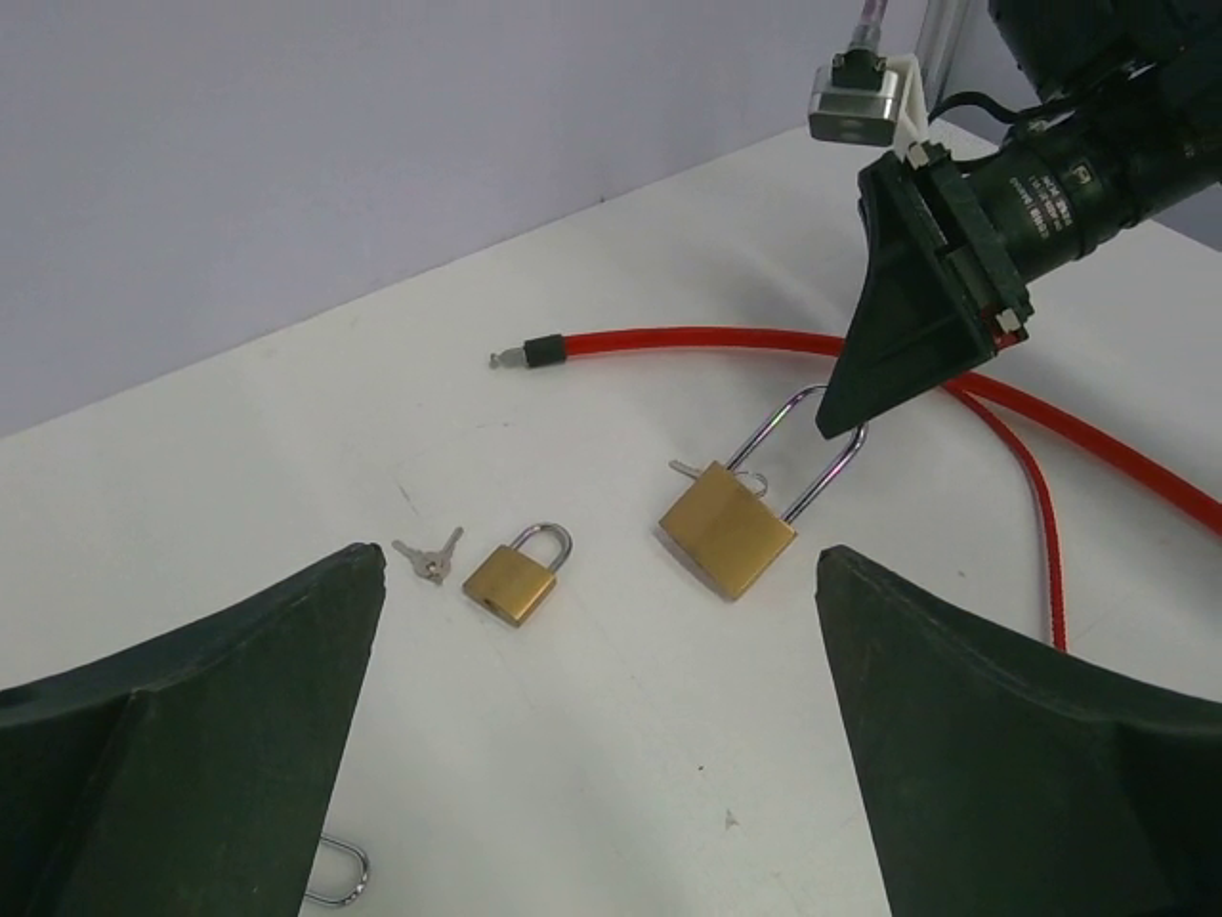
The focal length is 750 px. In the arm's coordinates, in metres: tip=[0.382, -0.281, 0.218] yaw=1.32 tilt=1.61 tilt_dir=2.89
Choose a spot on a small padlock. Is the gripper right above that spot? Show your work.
Small padlock: at (510, 583)
Where the gripper would land: (616, 849)
Offset right in the image ≈ -0.053 m
Offset up in the image ≈ 0.120 m
Image right, in the arm's axes = (cos(yaw), sin(yaw)) = (cos(1.32), sin(1.32)) = (0.248, 0.969)
Image up, in the arm's axes = (-sin(yaw), cos(yaw)) = (-0.969, 0.248)
Move = offset right * image right + offset up * image up = -0.053 * (0.248, 0.969) + 0.120 * (-0.969, 0.248) = (-0.129, -0.022) m
Goal = tip + move = (0.382, -0.281) + (-0.129, -0.022) = (0.253, -0.303) m
Length of the move = sqrt((-0.129)^2 + (-0.022)^2) = 0.131 m
Lined up (within 0.02 m)? 0.131 >= 0.02, so no
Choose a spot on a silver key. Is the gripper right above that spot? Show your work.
Silver key: at (430, 564)
Where the gripper would land: (616, 849)
Offset right in the image ≈ -0.099 m
Offset up in the image ≈ 0.139 m
Image right, in the arm's axes = (cos(yaw), sin(yaw)) = (cos(1.32), sin(1.32)) = (0.248, 0.969)
Image up, in the arm's axes = (-sin(yaw), cos(yaw)) = (-0.969, 0.248)
Move = offset right * image right + offset up * image up = -0.099 * (0.248, 0.969) + 0.139 * (-0.969, 0.248) = (-0.159, -0.061) m
Goal = tip + move = (0.382, -0.281) + (-0.159, -0.061) = (0.223, -0.342) m
Length of the move = sqrt((-0.159)^2 + (-0.061)^2) = 0.170 m
Lined up (within 0.02 m)? 0.170 >= 0.02, so no
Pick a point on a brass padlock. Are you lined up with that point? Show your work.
Brass padlock: at (718, 524)
Where the gripper would land: (616, 849)
Offset right in the image ≈ 0.053 m
Offset up in the image ≈ 0.148 m
Image right, in the arm's axes = (cos(yaw), sin(yaw)) = (cos(1.32), sin(1.32)) = (0.248, 0.969)
Image up, in the arm's axes = (-sin(yaw), cos(yaw)) = (-0.969, 0.248)
Move = offset right * image right + offset up * image up = 0.053 * (0.248, 0.969) + 0.148 * (-0.969, 0.248) = (-0.130, 0.088) m
Goal = tip + move = (0.382, -0.281) + (-0.130, 0.088) = (0.252, -0.193) m
Length of the move = sqrt((-0.130)^2 + 0.088^2) = 0.157 m
Lined up (within 0.02 m)? 0.157 >= 0.02, so no
